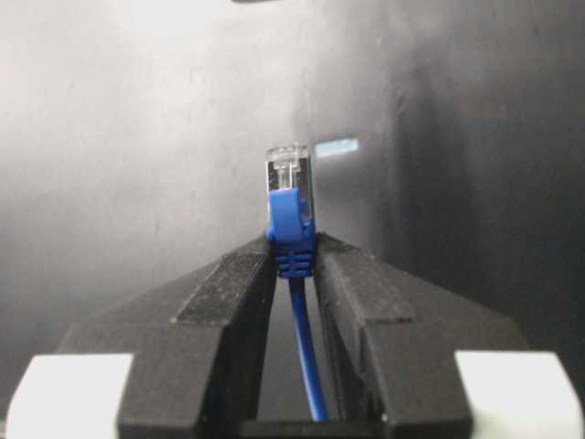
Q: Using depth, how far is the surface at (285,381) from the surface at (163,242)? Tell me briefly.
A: The surface at (285,381) and the surface at (163,242) sit about 7.9 centimetres from each other.
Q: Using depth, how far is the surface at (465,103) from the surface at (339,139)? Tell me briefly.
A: The surface at (465,103) and the surface at (339,139) sit about 5.4 centimetres from each other.
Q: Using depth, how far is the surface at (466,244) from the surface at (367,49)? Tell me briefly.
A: The surface at (466,244) and the surface at (367,49) sit about 10.1 centimetres from each other.
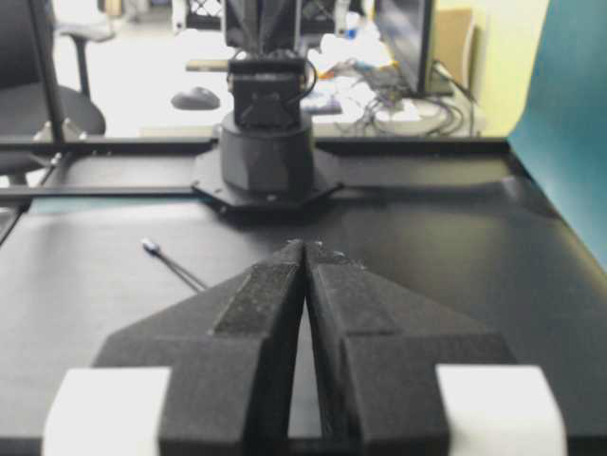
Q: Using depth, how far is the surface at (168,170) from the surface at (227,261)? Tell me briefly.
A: The surface at (168,170) and the surface at (227,261) sit about 23.8 centimetres from each other.
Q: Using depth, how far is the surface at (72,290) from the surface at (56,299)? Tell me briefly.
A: The surface at (72,290) and the surface at (56,299) sit about 1.8 centimetres from each other.
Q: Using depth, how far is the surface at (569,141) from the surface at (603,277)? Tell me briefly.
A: The surface at (569,141) and the surface at (603,277) sit about 16.4 centimetres from each other.
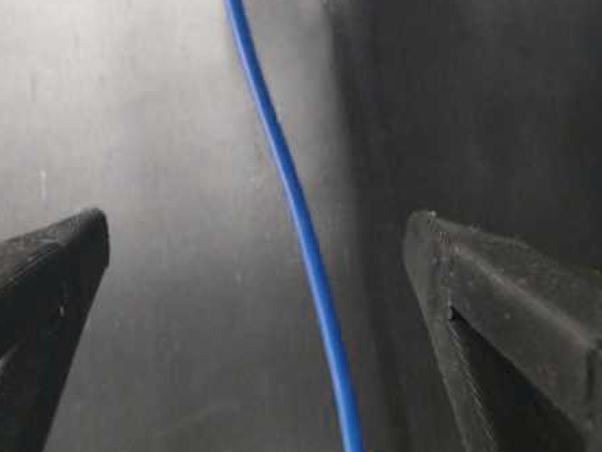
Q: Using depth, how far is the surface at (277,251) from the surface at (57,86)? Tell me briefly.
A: The surface at (277,251) and the surface at (57,86) sit about 9.2 centimetres from each other.
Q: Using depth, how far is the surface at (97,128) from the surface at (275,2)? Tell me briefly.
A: The surface at (97,128) and the surface at (275,2) sit about 6.6 centimetres from each other.
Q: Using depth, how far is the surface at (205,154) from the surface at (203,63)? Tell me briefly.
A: The surface at (205,154) and the surface at (203,63) sit about 2.9 centimetres from each other.
